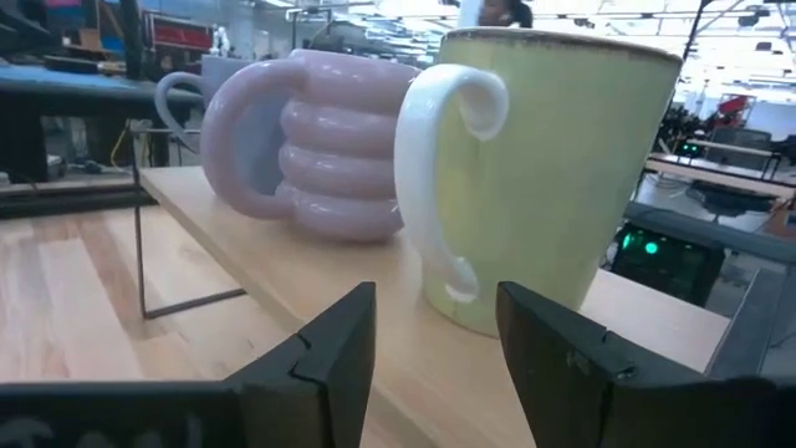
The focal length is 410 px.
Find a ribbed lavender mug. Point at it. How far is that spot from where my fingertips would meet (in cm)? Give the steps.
Where the fingertips would meet: pixel (437, 294), depth ~ 10.9 cm
Ribbed lavender mug: pixel (336, 191), depth ~ 23.1 cm
Ahead = object depth - fingertip depth = 23.1 - 10.9 = 12.2 cm
Right of the fingertips ~ -4.6 cm
Down from the fingertips ~ -3.8 cm
Total distance = sqrt(ahead**2 + right**2 + down**2) = sqrt(12.2**2 + (-4.6)**2 + (-3.8)**2) = 13.6 cm
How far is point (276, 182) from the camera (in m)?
0.269
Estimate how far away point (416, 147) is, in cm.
12.3
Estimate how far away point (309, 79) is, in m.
0.211
